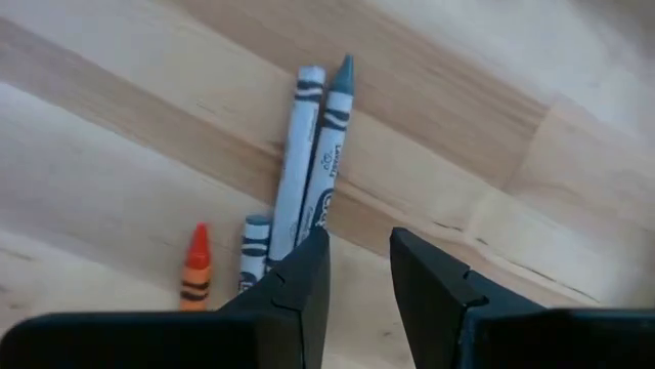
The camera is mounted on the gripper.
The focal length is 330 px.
Question: How far is the point at (450, 305) to the point at (345, 235)? (in mm)
Answer: 63

Question: So how far away from us is the point at (272, 39) in this picture? (in mm)
Answer: 108

Question: Measure the straight-line distance from the point at (272, 39) to the point at (319, 210). (in mm)
Answer: 59

Question: What distance separates the point at (345, 235) from the camera? (in mm)
Answer: 124

Question: Is the separation between the point at (273, 155) and the camera under 200 millimeters?
Answer: Yes

Question: If I'm looking through this camera, how far away is the point at (127, 306)? (in mm)
Answer: 116

Question: Please give distance of the point at (36, 151) from the point at (127, 306). (in mm)
Answer: 59

Question: Report the depth value at the point at (319, 210). (in mm)
Answer: 118

